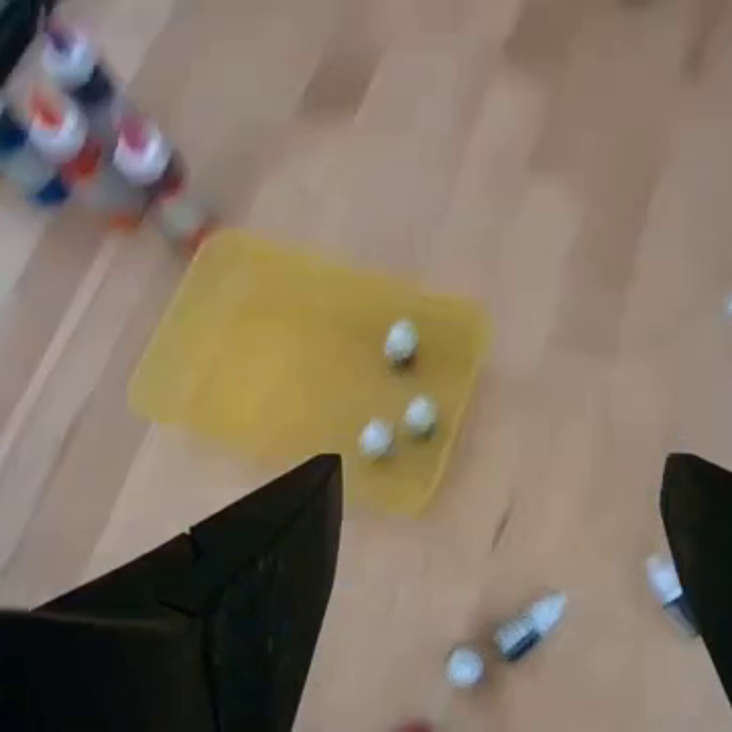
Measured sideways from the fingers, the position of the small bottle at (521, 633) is 4 cm right.
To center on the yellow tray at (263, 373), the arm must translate left.
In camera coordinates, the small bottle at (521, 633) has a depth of 37 cm.
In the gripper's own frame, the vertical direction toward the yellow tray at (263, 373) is down.
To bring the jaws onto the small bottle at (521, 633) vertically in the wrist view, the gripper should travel 21 cm down.
